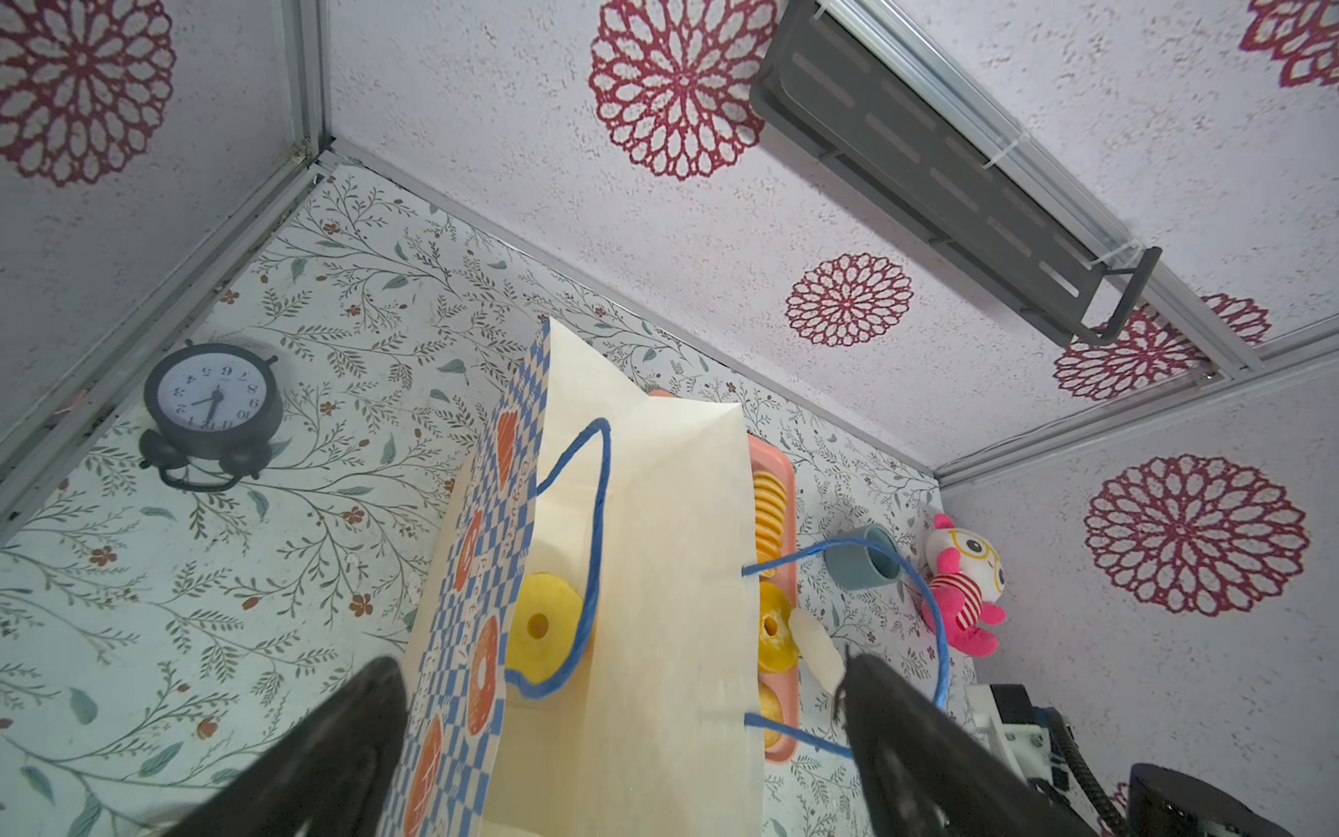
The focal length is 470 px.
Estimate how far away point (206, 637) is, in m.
0.36
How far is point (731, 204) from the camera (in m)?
0.60
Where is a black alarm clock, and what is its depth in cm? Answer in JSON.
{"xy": [211, 393], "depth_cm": 39.6}
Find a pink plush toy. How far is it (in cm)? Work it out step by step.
Position in the image: (969, 568)
Edge pixels: (930, 587), (1003, 582)
Size in pixels = sqrt((1003 - 930)^2 + (587 - 582)^2) = 73 px
Physical size ≈ 11.8 cm
Depth = focal length * physical size / size in pixels = 470 * 11.8 / 73 = 76.0 cm
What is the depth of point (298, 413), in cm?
44.5
